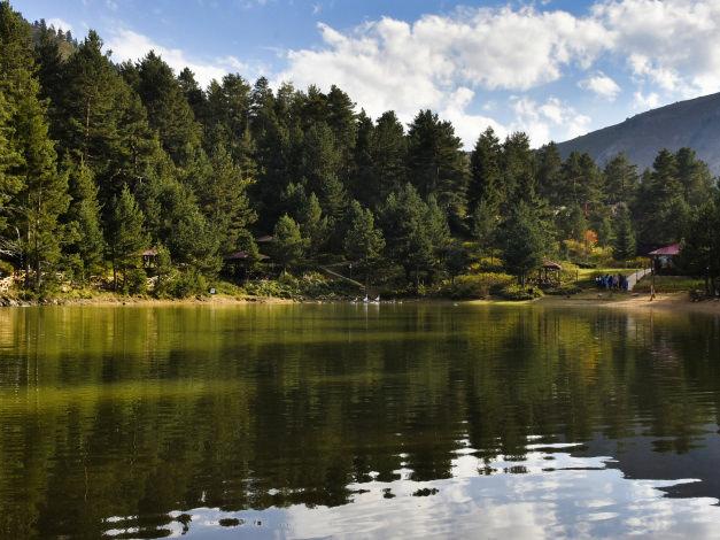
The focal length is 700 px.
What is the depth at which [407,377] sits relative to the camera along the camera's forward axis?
1665 cm

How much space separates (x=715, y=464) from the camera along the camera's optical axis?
30.8ft

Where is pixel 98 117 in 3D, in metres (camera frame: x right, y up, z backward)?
(-29.54, 17.19, -76.89)

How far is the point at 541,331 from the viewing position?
3349 centimetres

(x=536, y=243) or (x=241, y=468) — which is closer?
(x=241, y=468)

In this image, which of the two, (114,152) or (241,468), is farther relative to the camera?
(114,152)

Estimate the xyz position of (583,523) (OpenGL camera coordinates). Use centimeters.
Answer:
(216, -246, -707)

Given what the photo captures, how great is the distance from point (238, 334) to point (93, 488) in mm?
21859

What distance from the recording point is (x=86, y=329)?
30281mm

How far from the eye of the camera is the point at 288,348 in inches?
922

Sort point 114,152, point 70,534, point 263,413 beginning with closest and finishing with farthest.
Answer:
point 70,534 < point 263,413 < point 114,152

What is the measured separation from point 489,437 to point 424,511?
377 centimetres

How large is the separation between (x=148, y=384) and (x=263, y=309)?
139ft

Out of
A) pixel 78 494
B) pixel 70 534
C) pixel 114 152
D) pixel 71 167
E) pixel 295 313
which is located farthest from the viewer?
pixel 114 152

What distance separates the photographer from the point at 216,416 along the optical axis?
37.8ft

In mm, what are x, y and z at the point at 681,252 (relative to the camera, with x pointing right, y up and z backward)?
(28982, 1612, -66885)

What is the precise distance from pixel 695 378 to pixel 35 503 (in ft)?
50.0

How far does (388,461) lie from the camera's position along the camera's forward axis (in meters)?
9.04

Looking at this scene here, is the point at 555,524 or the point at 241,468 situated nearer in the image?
the point at 555,524

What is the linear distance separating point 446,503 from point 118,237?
61.1 meters

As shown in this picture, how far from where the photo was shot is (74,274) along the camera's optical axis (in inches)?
2384

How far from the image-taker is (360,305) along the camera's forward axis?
234 feet

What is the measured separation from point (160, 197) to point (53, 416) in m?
69.7
